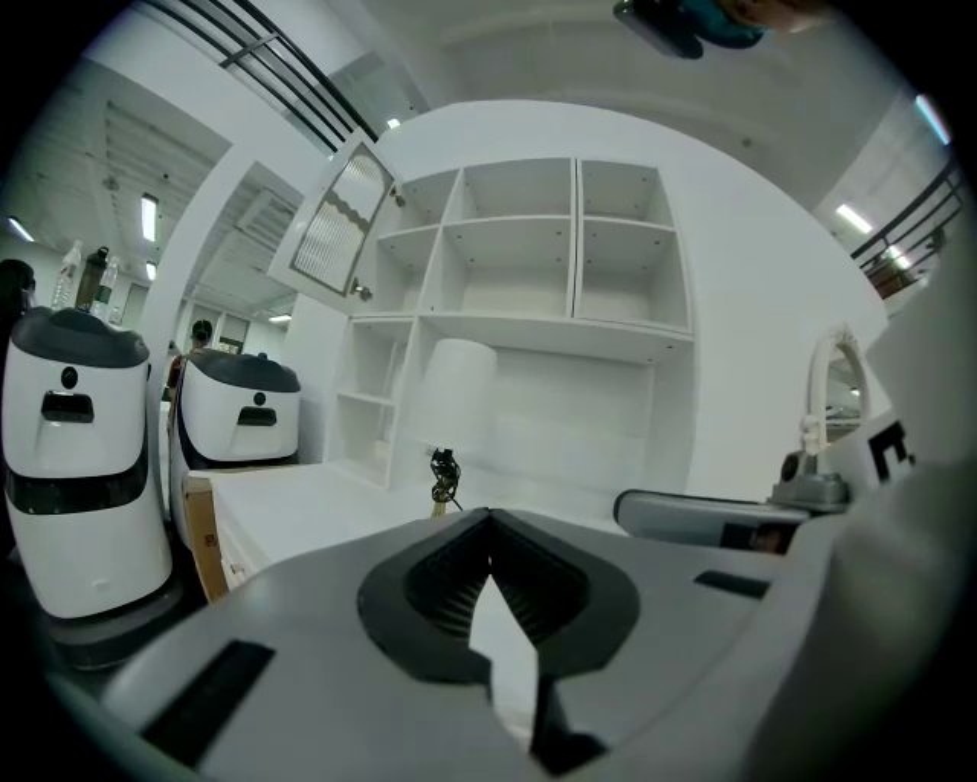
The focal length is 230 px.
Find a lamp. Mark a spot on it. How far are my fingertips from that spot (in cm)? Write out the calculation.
Where the fingertips would meet: pixel (502, 499), depth ≈ 11.0 cm
Lamp: pixel (452, 419), depth ≈ 34.0 cm
Forward = object depth - fingertip depth = 34.0 - 11.0 = 23.0 cm
Right of the fingertips ≈ -5.9 cm
Down from the fingertips ≈ -1.4 cm
Distance = sqrt(forward^2 + right^2 + down^2) = sqrt(23.0^2 + (-5.9)^2 + (-1.4)^2) = 23.8 cm
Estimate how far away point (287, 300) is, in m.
3.689
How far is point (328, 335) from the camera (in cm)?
114.6
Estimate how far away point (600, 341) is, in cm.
54.8
